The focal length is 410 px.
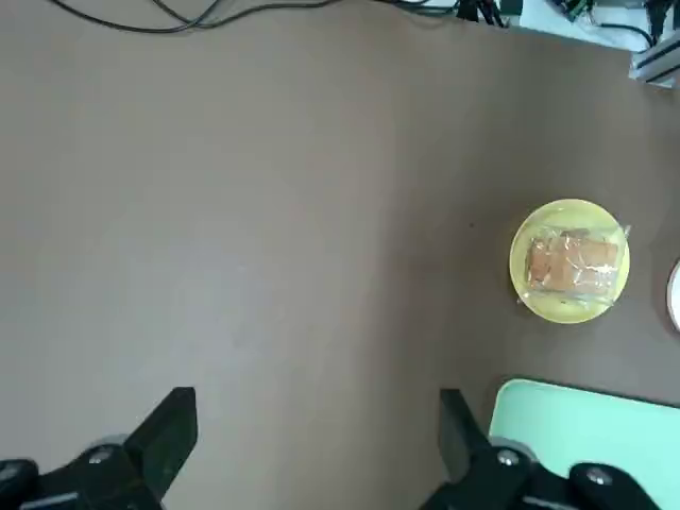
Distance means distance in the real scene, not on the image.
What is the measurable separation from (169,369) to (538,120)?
0.666 meters

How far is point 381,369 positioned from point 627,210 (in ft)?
1.483

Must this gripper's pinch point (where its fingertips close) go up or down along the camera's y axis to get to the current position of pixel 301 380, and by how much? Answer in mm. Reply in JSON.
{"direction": "down", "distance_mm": 128}

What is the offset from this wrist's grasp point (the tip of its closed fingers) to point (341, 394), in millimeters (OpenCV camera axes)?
(8, 150, 460)

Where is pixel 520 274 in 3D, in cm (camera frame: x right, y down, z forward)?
(26.9, 2.1, 62.0)

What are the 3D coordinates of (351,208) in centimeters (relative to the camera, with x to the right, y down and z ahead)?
(1.4, -7.7, 61.1)

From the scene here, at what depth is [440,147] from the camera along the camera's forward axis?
24.22 inches

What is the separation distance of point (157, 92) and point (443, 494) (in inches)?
25.81

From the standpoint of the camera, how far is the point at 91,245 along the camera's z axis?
0.593 meters

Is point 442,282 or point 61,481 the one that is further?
point 442,282

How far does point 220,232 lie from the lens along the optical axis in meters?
0.602

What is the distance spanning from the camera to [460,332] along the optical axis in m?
0.624

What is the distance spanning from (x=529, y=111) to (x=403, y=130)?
197 mm

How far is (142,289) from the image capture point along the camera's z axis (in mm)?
598

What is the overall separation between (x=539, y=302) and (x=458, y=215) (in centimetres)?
18.1

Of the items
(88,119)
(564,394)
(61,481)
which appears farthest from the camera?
(564,394)

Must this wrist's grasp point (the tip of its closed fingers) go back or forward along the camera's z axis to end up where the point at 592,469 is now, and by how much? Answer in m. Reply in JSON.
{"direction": "back", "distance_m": 0.065}

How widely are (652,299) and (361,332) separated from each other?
46.0cm

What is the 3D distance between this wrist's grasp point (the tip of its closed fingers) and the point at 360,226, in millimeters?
468

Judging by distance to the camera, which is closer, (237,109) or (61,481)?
(61,481)

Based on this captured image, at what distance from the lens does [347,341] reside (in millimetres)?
615

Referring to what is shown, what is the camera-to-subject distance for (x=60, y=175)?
58.8cm

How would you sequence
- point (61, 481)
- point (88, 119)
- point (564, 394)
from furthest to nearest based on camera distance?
point (564, 394), point (88, 119), point (61, 481)

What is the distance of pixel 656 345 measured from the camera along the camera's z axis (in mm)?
640

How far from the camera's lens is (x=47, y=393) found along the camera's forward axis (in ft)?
1.951

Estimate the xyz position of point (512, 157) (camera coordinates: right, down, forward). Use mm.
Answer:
(259, -156, 622)

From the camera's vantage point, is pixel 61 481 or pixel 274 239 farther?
pixel 274 239
